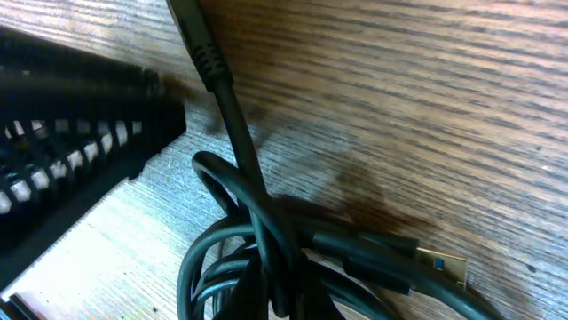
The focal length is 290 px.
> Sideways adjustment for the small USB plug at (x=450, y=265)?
right 2.0in
